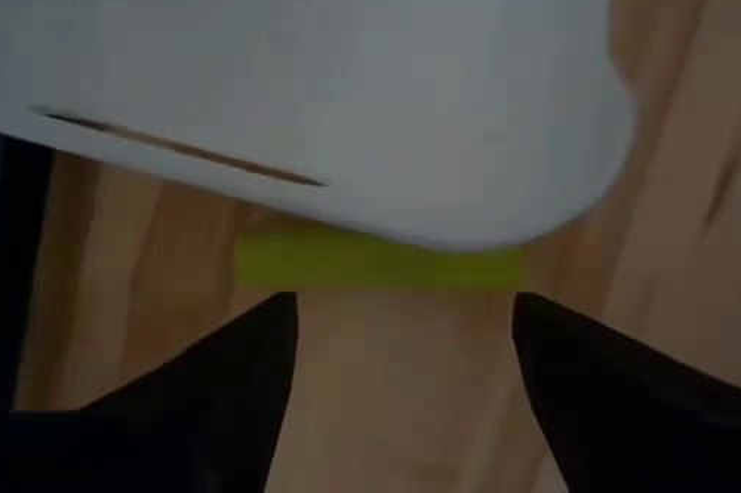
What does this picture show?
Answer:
A dim view of two dark gripper fingers over a wooden surface, with a yellow-green block partly covered by a pale, rounded object with a narrow slit.
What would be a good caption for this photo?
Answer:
A gripper approaches a yellow-green block tucked beneath a pale object in low light.
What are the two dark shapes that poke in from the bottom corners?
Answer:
The gripper's fingers
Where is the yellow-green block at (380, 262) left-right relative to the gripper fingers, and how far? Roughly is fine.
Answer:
7 mm to the left
